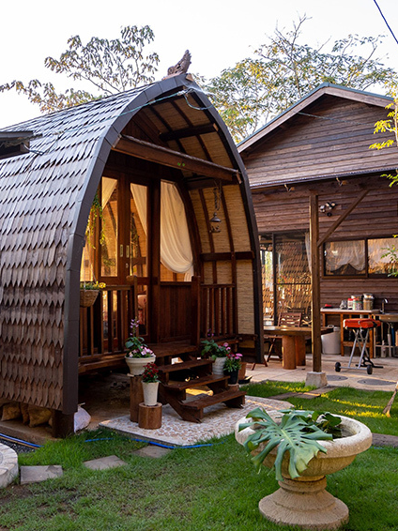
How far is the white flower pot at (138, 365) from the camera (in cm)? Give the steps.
Edges: (125, 359), (155, 359)
True size ≈ 34.7 cm
Apparent size = 155 − 125 = 30 px
Focal length ≈ 550 px
Depth = focal length × true size / apparent size = 550 × 34.7 / 30 = 636.2 cm
